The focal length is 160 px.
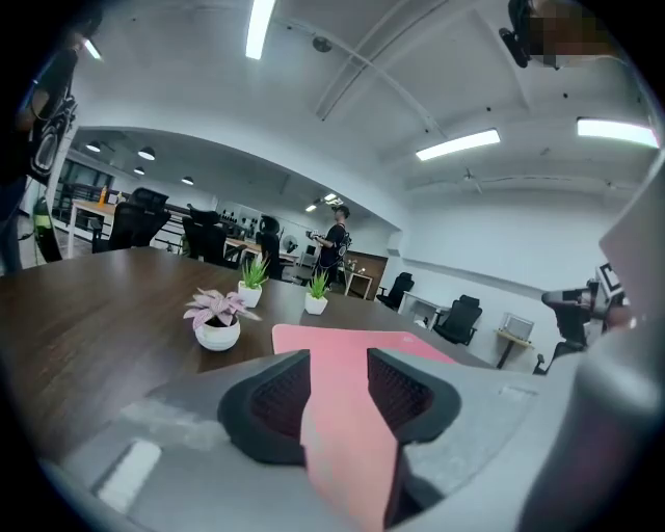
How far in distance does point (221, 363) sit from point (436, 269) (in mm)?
3410

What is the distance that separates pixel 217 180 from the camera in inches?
140.84

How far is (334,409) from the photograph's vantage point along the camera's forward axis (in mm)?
153

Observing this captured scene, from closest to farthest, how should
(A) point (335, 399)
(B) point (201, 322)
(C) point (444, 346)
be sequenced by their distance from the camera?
(B) point (201, 322), (A) point (335, 399), (C) point (444, 346)

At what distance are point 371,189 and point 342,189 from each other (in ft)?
2.202

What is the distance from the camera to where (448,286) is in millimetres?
2540

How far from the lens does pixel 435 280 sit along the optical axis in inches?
109.88

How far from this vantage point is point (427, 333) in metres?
0.563

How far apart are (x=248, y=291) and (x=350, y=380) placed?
0.872ft

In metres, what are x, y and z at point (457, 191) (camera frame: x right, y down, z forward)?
(2.404, -1.586, 2.470)

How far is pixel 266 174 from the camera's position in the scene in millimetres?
4170

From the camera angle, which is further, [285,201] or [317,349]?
[285,201]

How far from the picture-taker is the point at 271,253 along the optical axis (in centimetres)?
135.8

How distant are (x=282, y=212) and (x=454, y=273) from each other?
489.0 centimetres

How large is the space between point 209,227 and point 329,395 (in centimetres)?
157.5

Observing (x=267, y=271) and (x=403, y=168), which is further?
(x=403, y=168)

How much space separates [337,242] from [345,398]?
2073mm

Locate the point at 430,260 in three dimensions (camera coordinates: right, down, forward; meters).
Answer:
(1.881, -0.217, 2.873)

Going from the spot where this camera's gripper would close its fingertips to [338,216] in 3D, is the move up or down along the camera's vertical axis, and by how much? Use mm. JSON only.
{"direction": "up", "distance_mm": 831}

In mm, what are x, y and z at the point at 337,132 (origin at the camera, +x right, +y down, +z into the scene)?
(4, -2562, 2335)

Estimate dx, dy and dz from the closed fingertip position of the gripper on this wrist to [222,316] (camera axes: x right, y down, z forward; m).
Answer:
(-0.143, 0.000, 0.048)

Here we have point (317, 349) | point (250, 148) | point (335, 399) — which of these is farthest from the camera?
point (250, 148)

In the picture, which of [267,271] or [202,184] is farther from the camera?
[202,184]

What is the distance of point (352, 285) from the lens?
503.5 cm

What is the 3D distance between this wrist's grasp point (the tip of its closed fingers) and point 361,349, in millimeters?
238

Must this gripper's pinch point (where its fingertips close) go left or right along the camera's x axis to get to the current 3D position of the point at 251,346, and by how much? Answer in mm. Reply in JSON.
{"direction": "left", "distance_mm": 140}

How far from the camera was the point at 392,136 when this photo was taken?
7.191 ft
